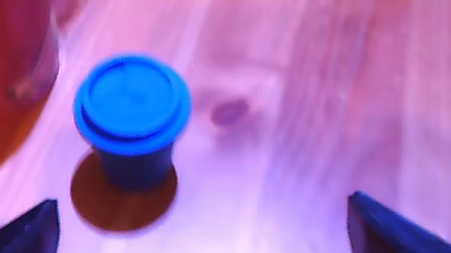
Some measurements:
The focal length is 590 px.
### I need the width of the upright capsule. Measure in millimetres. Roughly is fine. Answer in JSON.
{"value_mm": 34}

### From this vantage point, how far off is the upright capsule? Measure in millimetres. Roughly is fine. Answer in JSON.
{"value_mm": 178}

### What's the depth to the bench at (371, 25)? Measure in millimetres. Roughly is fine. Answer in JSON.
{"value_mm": 261}

